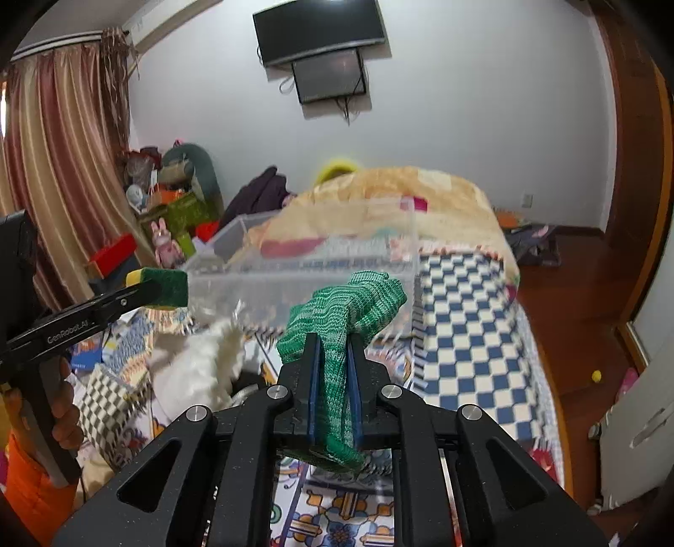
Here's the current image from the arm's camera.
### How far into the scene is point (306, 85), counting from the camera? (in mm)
about 1192 mm

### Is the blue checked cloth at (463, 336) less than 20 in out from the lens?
yes

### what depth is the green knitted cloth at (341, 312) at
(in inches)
about 4.7 in

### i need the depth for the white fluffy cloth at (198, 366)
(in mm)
about 158 mm

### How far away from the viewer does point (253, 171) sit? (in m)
about 1.661 m

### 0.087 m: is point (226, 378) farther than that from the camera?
yes

